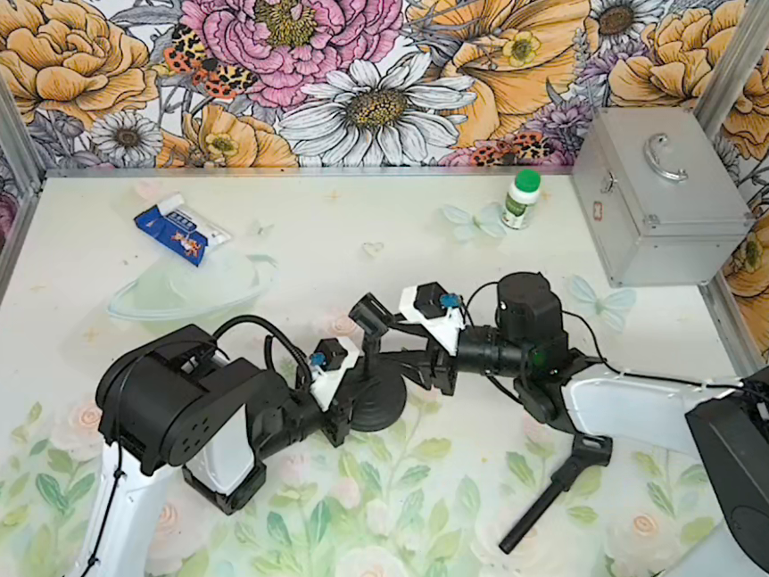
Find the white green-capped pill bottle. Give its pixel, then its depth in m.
(524, 191), 1.096 m
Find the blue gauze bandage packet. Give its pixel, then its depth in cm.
(192, 237), 109.7 cm
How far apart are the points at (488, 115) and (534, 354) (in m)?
0.567
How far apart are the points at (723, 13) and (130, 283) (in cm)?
100.7
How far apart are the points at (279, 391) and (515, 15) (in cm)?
66.7
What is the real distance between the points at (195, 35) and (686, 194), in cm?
78.0
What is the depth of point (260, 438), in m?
0.789
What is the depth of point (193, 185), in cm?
123.2
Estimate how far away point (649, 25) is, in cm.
105.3
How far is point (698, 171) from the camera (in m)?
1.023
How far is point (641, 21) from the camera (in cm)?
104.3
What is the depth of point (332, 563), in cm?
81.9
